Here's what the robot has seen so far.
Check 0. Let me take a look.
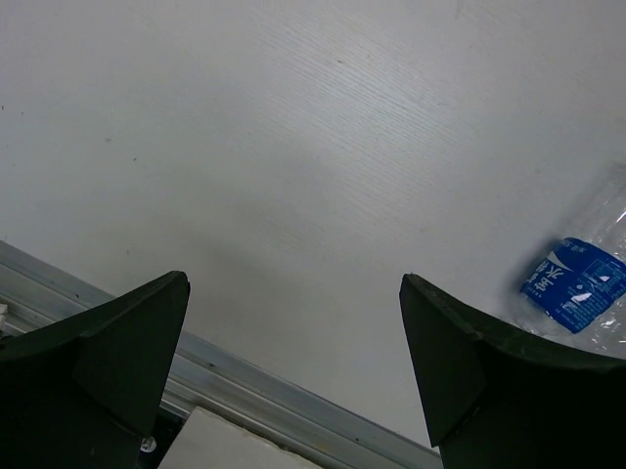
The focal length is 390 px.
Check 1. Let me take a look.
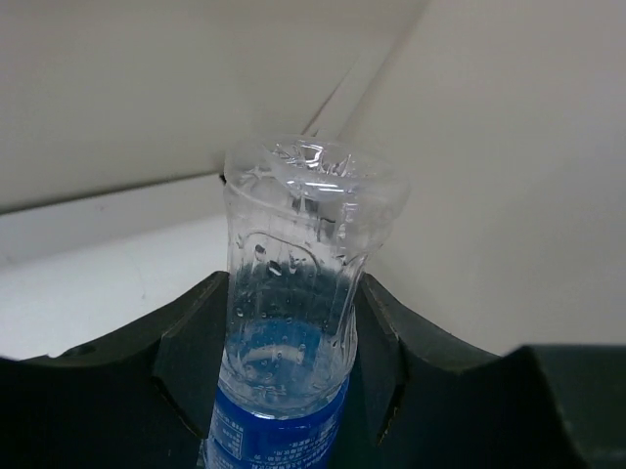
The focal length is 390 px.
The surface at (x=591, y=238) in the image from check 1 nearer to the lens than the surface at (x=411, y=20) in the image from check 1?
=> yep
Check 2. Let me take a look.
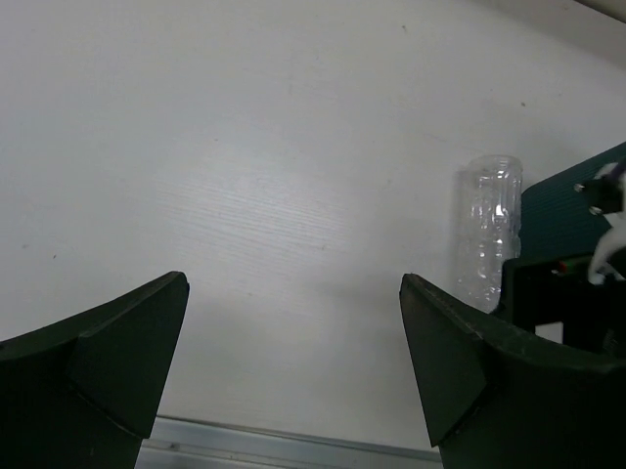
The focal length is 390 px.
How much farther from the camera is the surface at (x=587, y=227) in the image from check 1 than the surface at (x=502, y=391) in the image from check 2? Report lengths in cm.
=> 37.7 centimeters
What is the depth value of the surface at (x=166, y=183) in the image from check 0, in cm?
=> 34.9 centimeters
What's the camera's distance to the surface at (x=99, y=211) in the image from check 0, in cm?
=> 35.2 centimeters
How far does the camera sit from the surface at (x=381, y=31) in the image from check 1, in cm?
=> 55.6 centimeters
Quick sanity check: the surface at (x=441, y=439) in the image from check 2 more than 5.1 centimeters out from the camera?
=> yep
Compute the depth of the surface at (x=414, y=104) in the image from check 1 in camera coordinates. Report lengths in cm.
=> 58.2 centimeters
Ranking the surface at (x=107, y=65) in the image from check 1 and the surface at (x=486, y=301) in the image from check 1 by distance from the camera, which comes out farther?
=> the surface at (x=486, y=301) in the image from check 1
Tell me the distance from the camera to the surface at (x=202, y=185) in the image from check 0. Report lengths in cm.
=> 35.1 centimeters
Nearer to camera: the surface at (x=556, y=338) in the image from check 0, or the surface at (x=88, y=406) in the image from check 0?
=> the surface at (x=88, y=406) in the image from check 0
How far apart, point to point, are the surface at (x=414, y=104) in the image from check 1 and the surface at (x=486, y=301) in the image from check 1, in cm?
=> 31.7 centimeters
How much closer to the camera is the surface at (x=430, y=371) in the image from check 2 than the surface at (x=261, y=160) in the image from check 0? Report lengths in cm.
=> 23.3 centimeters
